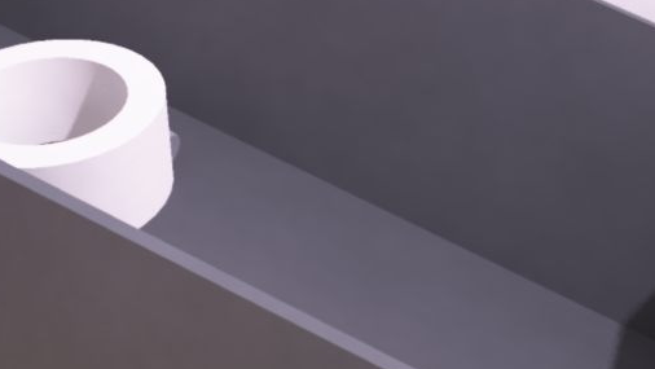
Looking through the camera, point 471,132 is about 75.6 centimeters away.
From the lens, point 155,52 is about 79.8 centimeters away.
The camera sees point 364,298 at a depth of 70.4 centimeters.
